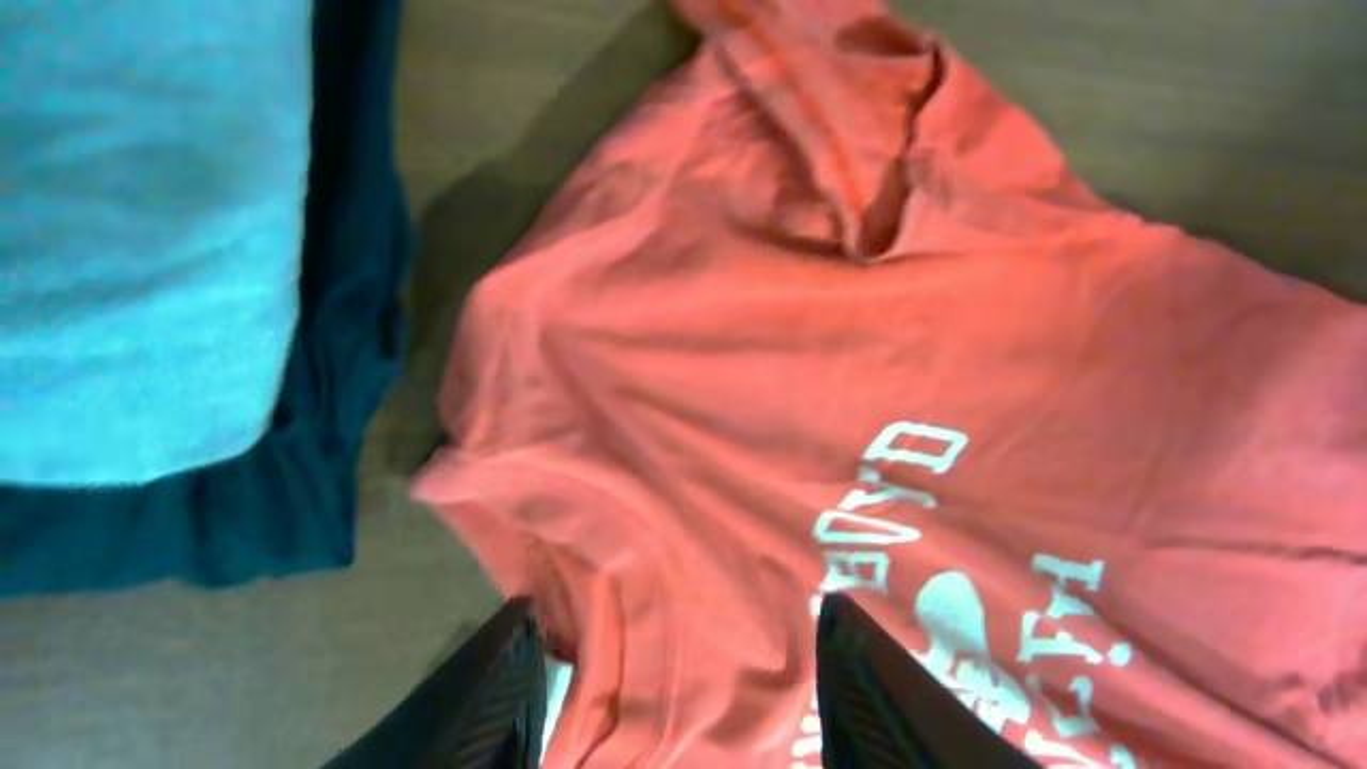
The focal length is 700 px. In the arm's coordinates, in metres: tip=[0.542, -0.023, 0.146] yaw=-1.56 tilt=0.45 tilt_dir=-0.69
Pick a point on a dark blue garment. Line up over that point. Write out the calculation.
Dark blue garment: pixel (236, 522)
Going straight down, the gripper lands at: (555, 441)
Offset right in the picture ≈ -0.090 m
Offset up in the picture ≈ -0.016 m
Picture right, in the arm's axes = (cos(yaw), sin(yaw)) = (cos(-1.56), sin(-1.56)) = (0.011, -1.000)
Picture up, in the arm's axes = (-sin(yaw), cos(yaw)) = (1.000, 0.011)
Move = offset right * picture right + offset up * picture up = -0.090 * (0.011, -1.000) + (-0.016) * (1.000, 0.011) = (-0.017, 0.090) m
Goal = tip + move = (0.542, -0.023) + (-0.017, 0.090) = (0.525, 0.067) m
Distance to move = sqrt((-0.017)^2 + 0.090^2) = 0.092 m
Lined up before the move (within 0.02 m)? 0.092 >= 0.02, so no
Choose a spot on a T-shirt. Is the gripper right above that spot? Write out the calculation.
T-shirt: pixel (851, 370)
Going straight down, the gripper lands at: (555, 441)
Offset right in the picture ≈ 0.112 m
Offset up in the picture ≈ 0.021 m
Picture right, in the arm's axes = (cos(yaw), sin(yaw)) = (cos(-1.56), sin(-1.56)) = (0.011, -1.000)
Picture up, in the arm's axes = (-sin(yaw), cos(yaw)) = (1.000, 0.011)
Move = offset right * picture right + offset up * picture up = 0.112 * (0.011, -1.000) + 0.021 * (1.000, 0.011) = (0.022, -0.112) m
Goal = tip + move = (0.542, -0.023) + (0.022, -0.112) = (0.564, -0.135) m
Distance to move = sqrt(0.022^2 + (-0.112)^2) = 0.114 m
Lined up (within 0.02 m)? 0.114 >= 0.02, so no
